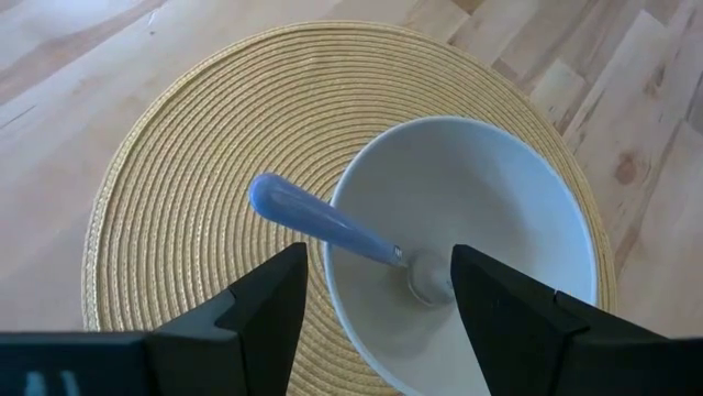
Input: How far from the surface at [535, 296] is the white bowl located at [495, 188]?
[a] 98 mm
[b] 196 mm
Output: [b] 196 mm
Input: Distance to the surface at [643, 116] exceeds distance to the white bowl located at [495, 188] by how much?
[a] 126 mm
[b] 178 mm
Output: [a] 126 mm
Input: Which one is less deep in the scene, the surface at [178, 17] or the surface at [257, 358]?
[a] the surface at [257, 358]
[b] the surface at [178, 17]
Output: [a] the surface at [257, 358]
Input: Compute the depth of the surface at [152, 257] in camera coordinates.
[a] 67 mm
[b] 126 mm
[c] 238 mm
[d] 36 mm
Output: [c] 238 mm
Input: What's the depth of the surface at [454, 316] in this frame?
[a] 268 mm
[b] 404 mm
Output: [a] 268 mm
Input: How far from the surface at [643, 116] is the surface at [178, 17]?
[a] 474 mm
[b] 896 mm
[c] 1694 mm
Output: [a] 474 mm
Input: What depth does the camera see the surface at [535, 296] at?
[a] 269 mm
[b] 140 mm
[c] 73 mm
Output: [c] 73 mm
